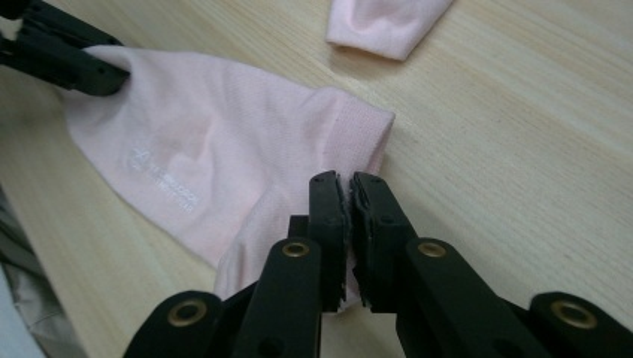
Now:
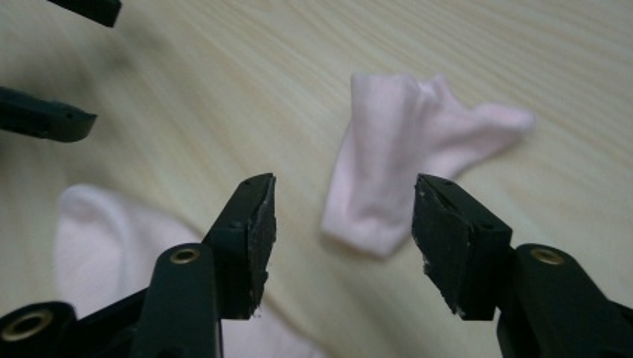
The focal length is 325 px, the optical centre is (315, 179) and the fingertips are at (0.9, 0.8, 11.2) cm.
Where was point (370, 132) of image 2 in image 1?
out of view
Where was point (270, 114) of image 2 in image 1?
out of view
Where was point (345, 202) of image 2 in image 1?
[349, 9]
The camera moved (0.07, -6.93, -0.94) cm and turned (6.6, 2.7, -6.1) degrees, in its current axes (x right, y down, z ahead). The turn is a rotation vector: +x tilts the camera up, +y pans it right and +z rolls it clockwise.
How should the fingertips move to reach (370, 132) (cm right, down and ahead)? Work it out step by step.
In image 1: out of view, so can't triangulate
Depth by eye ≈ 16.1 cm
Right of the camera = (x − centre x) × depth / focal length = (370 − 315) × 16.1 / 325 = 2.7 cm
Down from the camera = (y − centre y) × depth / focal length = (132 − 179) × 16.1 / 325 = -2.3 cm
Offset = (right, down, depth) − fingertips = (2.7, -2.3, 16.1) − (0.9, 0.8, 11.2) = (1.8, -3.1, 4.9) cm
If I closed now, would that point be between the fingertips? no
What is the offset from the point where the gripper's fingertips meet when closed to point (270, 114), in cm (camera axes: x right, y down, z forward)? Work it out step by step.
In image 1: out of view, so can't triangulate
Depth by eye ≈ 19.7 cm
Right of the camera = (x − centre x) × depth / focal length = (270 − 315) × 19.7 / 325 = -2.7 cm
Down from the camera = (y − centre y) × depth / focal length = (114 − 179) × 19.7 / 325 = -3.9 cm
Offset = (right, down, depth) − fingertips = (-2.7, -3.9, 19.7) − (0.9, 0.8, 11.2) = (-3.6, -4.7, 8.5) cm
If I closed now, would that point be between the fingertips? no
